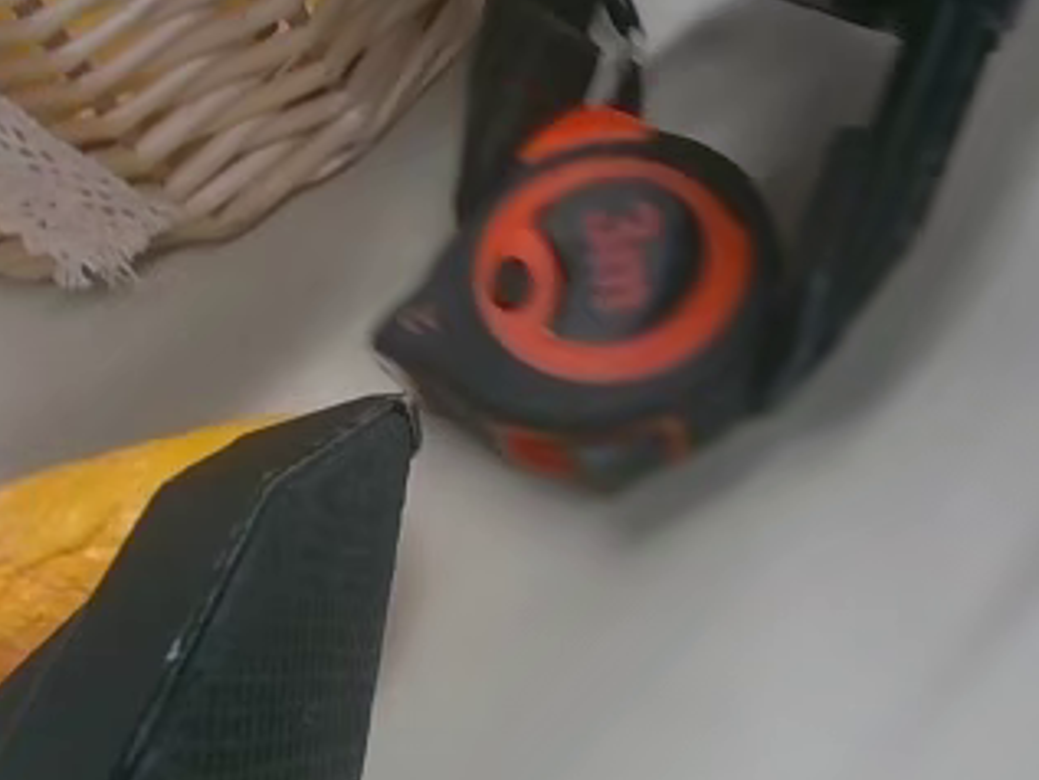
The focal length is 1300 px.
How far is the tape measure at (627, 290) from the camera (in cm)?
22.0
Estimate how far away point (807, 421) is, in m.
0.22
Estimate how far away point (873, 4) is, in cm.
20.2
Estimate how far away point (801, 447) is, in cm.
22.1
